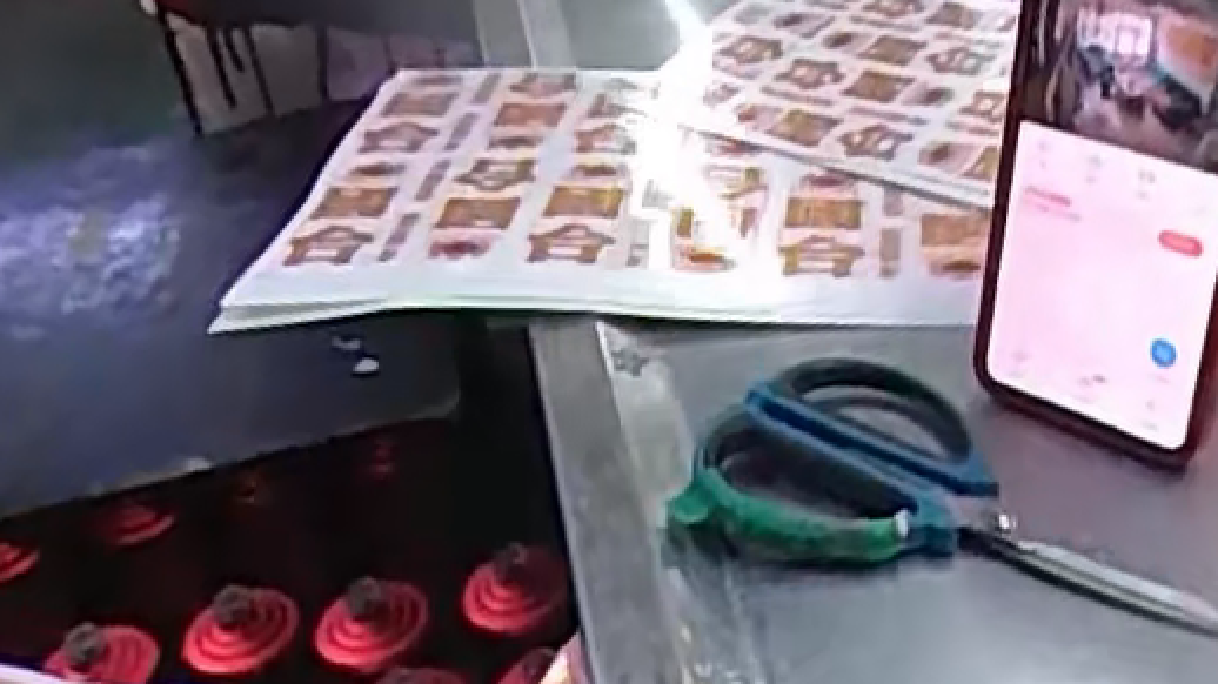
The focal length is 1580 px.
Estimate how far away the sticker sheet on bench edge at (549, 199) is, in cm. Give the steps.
Edges: (229, 286), (981, 277)
Real size: about 31.1 cm
Apparent size = sqrt((981 - 229)^2 + (286 - 277)^2) = 752 px
Depth = focal length * real size / apparent size = 1580 * 31.1 / 752 = 65.3 cm
